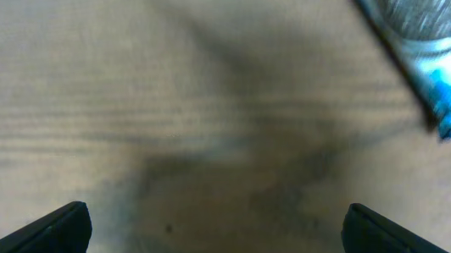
Compared with the fingertips, the blue Oreo packet at 442,60 sits off to the side by 9.2 centimeters to the right.
The gripper's remaining advance to be level with the blue Oreo packet at 442,60 is 3.8 centimeters.
